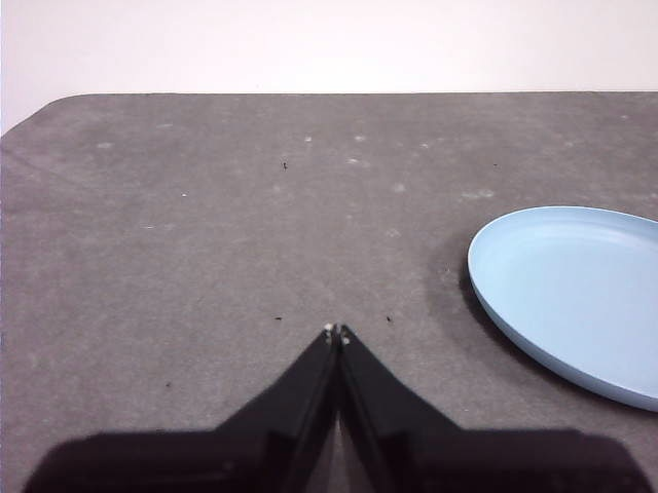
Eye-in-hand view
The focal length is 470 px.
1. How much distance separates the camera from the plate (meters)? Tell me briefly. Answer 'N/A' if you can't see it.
0.330 m, roughly.
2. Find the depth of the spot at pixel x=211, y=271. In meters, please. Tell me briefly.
Maybe 0.352 m.
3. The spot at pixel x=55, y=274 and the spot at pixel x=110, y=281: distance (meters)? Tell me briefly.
My estimate is 0.044 m.
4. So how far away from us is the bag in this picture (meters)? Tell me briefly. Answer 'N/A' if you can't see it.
N/A
